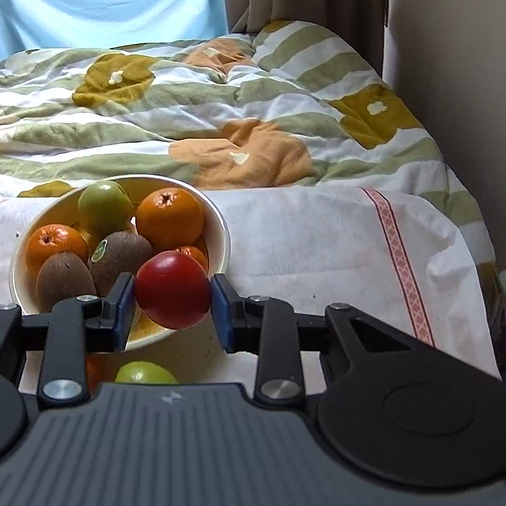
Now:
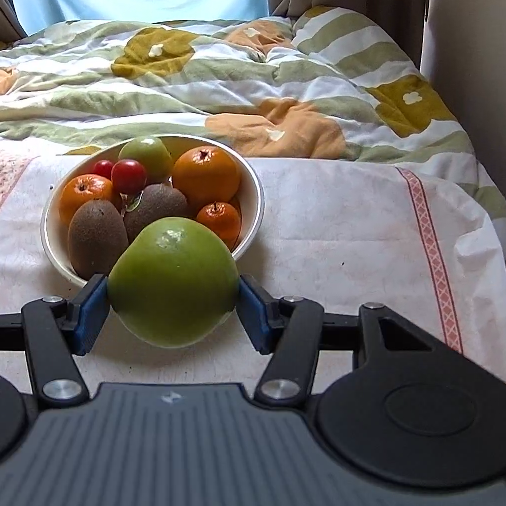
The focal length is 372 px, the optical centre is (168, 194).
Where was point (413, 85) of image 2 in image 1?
[377, 94]
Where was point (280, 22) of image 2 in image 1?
[240, 39]
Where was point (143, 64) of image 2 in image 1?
[104, 92]
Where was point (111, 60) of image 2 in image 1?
[72, 90]
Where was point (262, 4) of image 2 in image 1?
[220, 21]
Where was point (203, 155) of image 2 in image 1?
[165, 199]
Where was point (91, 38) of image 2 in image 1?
[51, 67]
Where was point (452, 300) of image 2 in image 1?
[427, 322]
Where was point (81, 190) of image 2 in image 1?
[46, 242]
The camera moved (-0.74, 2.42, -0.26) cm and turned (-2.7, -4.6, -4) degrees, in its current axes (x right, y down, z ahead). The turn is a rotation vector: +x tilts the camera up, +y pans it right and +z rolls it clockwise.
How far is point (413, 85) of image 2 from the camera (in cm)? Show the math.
Match in image 1: (377, 94)
Lens distortion: too large to triangulate
Depth by eye ≈ 75.6 cm
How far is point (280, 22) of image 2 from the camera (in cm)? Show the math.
Match in image 1: (240, 39)
Lens distortion: too large to triangulate
Depth by eye ≈ 115.2 cm
